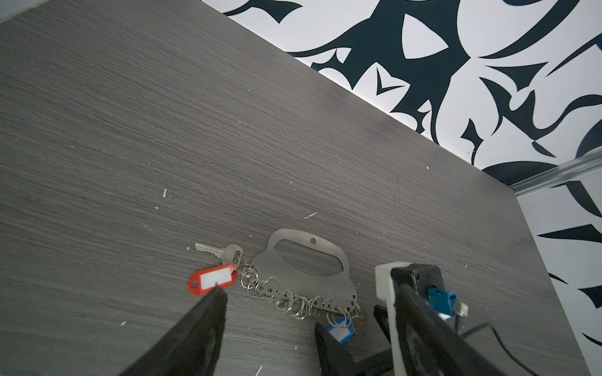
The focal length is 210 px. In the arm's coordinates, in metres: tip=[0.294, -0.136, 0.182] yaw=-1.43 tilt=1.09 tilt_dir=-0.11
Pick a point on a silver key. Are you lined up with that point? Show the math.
Silver key: pixel (218, 251)
Going straight down, the gripper lands at: (237, 313)
Gap right in the image ≈ -0.031 m
Gap up in the image ≈ 0.057 m
Image right, in the arm's axes = (cos(yaw), sin(yaw)) = (cos(-1.43), sin(-1.43)) = (0.140, -0.990)
Image up, in the arm's axes = (-sin(yaw), cos(yaw)) = (0.990, 0.140)
Move = gap right · image right + gap up · image up = -0.031 · (0.140, -0.990) + 0.057 · (0.990, 0.140) = (0.052, 0.039) m
Target = tip + move = (0.294, -0.136) + (0.052, 0.039) = (0.346, -0.097) m
Length of the move = √(0.052² + 0.039²) = 0.065 m
Lined up (within 0.02 m)? 0.065 ≥ 0.02, so no
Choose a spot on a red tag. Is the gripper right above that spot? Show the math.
Red tag: pixel (213, 279)
Going straight down, the gripper lands at: (237, 313)
Gap right in the image ≈ -0.030 m
Gap up in the image ≈ 0.030 m
Image right, in the arm's axes = (cos(yaw), sin(yaw)) = (cos(-1.43), sin(-1.43)) = (0.140, -0.990)
Image up, in the arm's axes = (-sin(yaw), cos(yaw)) = (0.990, 0.140)
Move = gap right · image right + gap up · image up = -0.030 · (0.140, -0.990) + 0.030 · (0.990, 0.140) = (0.025, 0.034) m
Target = tip + move = (0.294, -0.136) + (0.025, 0.034) = (0.319, -0.102) m
Length of the move = √(0.025² + 0.034²) = 0.042 m
Lined up (within 0.02 m)? 0.042 ≥ 0.02, so no
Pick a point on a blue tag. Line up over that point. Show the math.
Blue tag: pixel (340, 332)
Going straight down, the gripper lands at: (237, 313)
Gap right in the image ≈ 0.128 m
Gap up in the image ≈ -0.018 m
Image right, in the arm's axes = (cos(yaw), sin(yaw)) = (cos(-1.43), sin(-1.43)) = (0.140, -0.990)
Image up, in the arm's axes = (-sin(yaw), cos(yaw)) = (0.990, 0.140)
Move = gap right · image right + gap up · image up = 0.128 · (0.140, -0.990) + (-0.018) · (0.990, 0.140) = (0.000, -0.129) m
Target = tip + move = (0.294, -0.136) + (0.000, -0.129) = (0.294, -0.265) m
Length of the move = √(0.000² + (-0.129)²) = 0.129 m
Lined up to begin with (within 0.02 m)? 0.129 ≥ 0.02, so no
